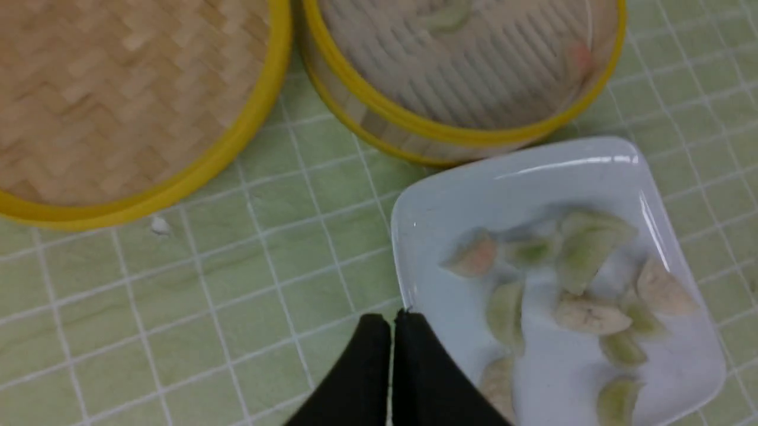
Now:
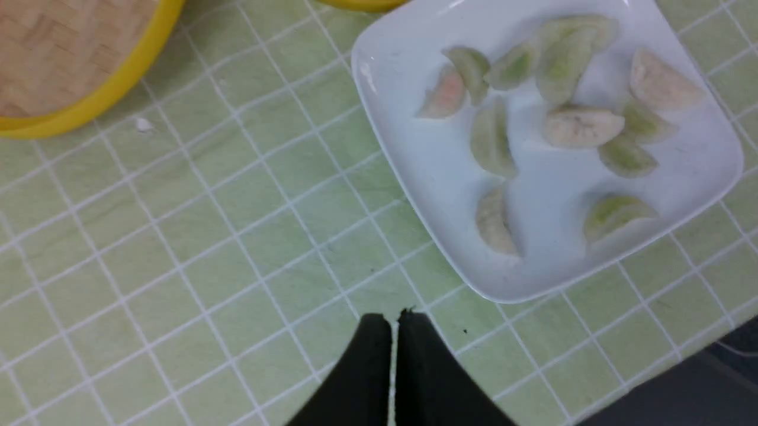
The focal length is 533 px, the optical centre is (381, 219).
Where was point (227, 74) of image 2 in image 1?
[258, 191]
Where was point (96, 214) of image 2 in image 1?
[81, 314]
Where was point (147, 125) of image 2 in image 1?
[163, 227]
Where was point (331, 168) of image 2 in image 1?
[346, 307]
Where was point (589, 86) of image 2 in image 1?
[599, 277]
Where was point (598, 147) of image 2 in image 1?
[600, 335]
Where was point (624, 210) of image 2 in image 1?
[618, 406]
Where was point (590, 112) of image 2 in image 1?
[601, 306]
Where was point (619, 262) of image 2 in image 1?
out of view
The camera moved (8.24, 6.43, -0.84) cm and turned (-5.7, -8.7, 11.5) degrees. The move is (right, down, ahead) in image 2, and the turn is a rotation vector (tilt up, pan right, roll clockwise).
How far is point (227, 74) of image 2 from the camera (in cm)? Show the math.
In image 1: (258, 191)
Lens distortion: small
Corrected for the turn = (258, 191) rotated by (5.7, 8.7, -11.5) degrees = (332, 156)
Shift in x = 332 - 227 = 105 px
Pixels from centre = 332 - 381 = -49 px
Depth = (focal length * move right - pixels from centre * move ahead) / shift = (533 * 8.24 - (-49) * (-0.84)) / 105 = (4391.92 - 41.16) / 105 = 4350.76 / 105 = 41.4 cm
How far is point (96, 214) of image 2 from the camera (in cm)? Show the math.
In image 1: (81, 314)
Lens distortion: small
Corrected for the turn = (81, 314) rotated by (5.7, 8.7, -11.5) degrees = (201, 301)
Shift in x = 201 - 96 = 105 px
Pixels from centre = 201 - 381 = -180 px
Depth = (focal length * move right - pixels from centre * move ahead) / shift = (533 * 8.24 - (-180) * (-0.84)) / 105 = (4391.92 - 151.2) / 105 = 4240.72 / 105 = 40.4 cm
